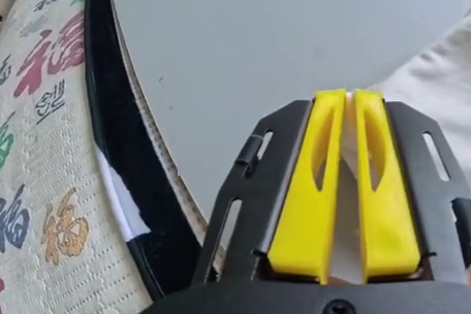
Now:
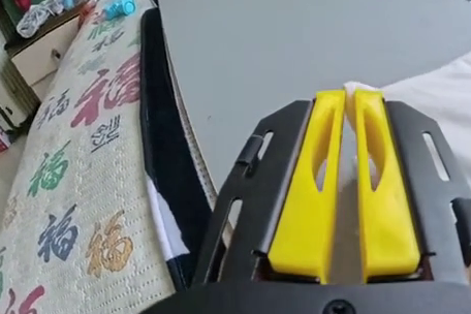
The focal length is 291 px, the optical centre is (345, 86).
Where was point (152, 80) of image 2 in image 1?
[97, 39]
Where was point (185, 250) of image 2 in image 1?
[146, 229]
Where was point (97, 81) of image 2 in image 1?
[40, 43]
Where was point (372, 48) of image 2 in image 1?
[334, 7]
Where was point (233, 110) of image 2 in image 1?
[187, 71]
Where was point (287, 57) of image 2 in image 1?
[244, 14]
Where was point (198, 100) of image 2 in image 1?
[149, 61]
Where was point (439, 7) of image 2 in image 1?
out of view
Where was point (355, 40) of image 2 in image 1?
out of view
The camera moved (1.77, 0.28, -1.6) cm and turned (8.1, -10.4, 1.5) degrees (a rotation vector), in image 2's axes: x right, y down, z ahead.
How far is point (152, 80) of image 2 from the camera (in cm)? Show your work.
Match in image 1: (97, 39)
Lens distortion: too large to triangulate
Depth by eye ≈ 47.5 cm
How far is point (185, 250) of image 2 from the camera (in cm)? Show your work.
Match in image 1: (146, 229)
Lens distortion: too large to triangulate
Depth by eye ≈ 22.9 cm
